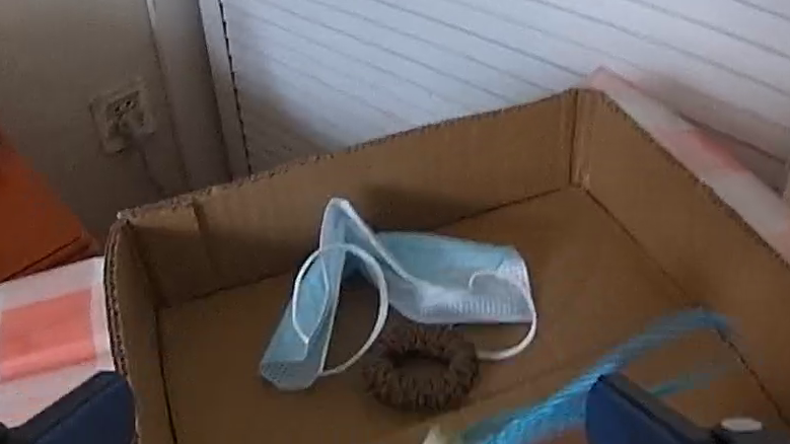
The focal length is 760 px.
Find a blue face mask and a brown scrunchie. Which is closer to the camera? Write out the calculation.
Blue face mask: at (433, 279), depth ≈ 34.4 cm
Brown scrunchie: at (406, 388), depth ≈ 30.1 cm
Depths: 30.1 < 34.4
Answer: brown scrunchie
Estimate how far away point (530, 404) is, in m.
0.30
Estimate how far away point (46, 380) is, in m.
0.35
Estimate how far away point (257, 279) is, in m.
0.37
